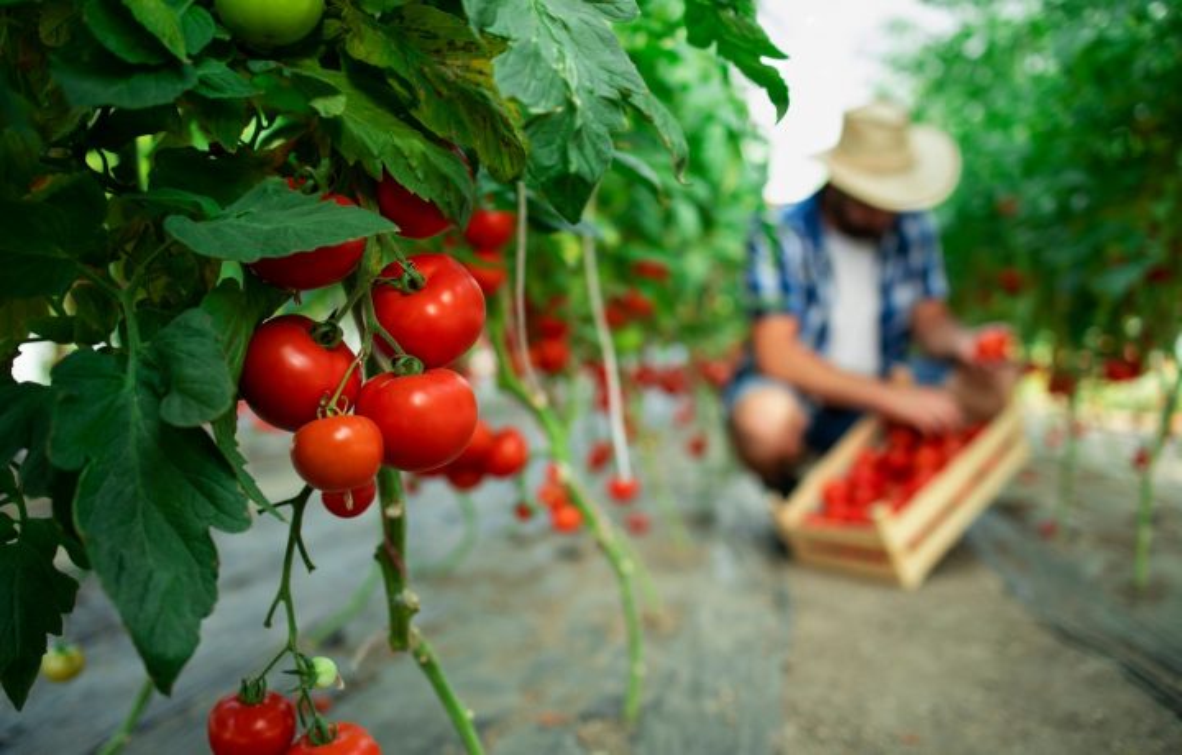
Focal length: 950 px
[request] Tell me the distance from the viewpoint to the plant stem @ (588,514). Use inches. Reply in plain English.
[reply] The plant stem @ (588,514) is at a depth of 46.9 in.
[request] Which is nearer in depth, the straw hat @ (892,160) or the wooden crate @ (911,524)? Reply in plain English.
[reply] In the comparison between the straw hat @ (892,160) and the wooden crate @ (911,524), the closer to the camera is the wooden crate.
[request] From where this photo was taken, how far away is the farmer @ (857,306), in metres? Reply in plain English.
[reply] The farmer @ (857,306) has a depth from the camera of 2.109 m.
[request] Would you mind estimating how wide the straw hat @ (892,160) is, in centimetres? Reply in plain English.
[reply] The straw hat @ (892,160) is roughly 26.4 cm across.
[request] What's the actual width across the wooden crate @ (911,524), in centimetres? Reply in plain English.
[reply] The wooden crate @ (911,524) measures 29.9 cm across.
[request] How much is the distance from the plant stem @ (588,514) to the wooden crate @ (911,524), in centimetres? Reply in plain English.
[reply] The wooden crate @ (911,524) lies at a distance from the plant stem @ (588,514) of about 71.3 cm.
